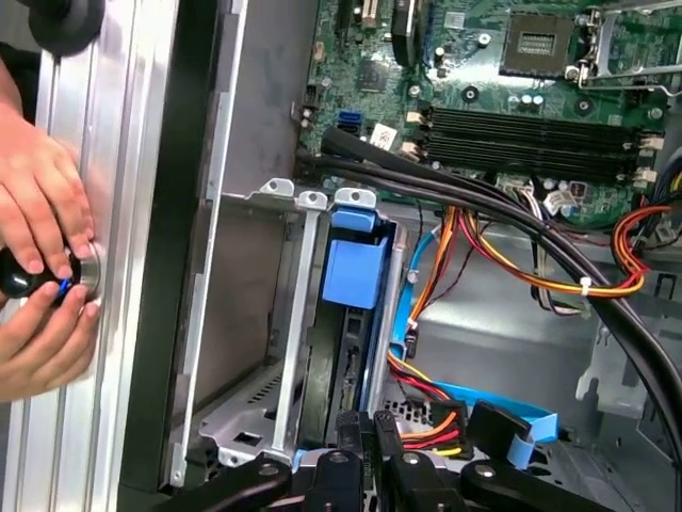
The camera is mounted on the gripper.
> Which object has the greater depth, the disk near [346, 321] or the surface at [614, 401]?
The surface at [614, 401].
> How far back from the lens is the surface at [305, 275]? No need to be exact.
182 millimetres.
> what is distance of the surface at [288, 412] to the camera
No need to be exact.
187 millimetres.
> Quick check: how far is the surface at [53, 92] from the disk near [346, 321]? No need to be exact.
385 millimetres.
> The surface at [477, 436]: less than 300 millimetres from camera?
Yes.
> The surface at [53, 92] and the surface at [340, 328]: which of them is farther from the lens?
The surface at [53, 92].
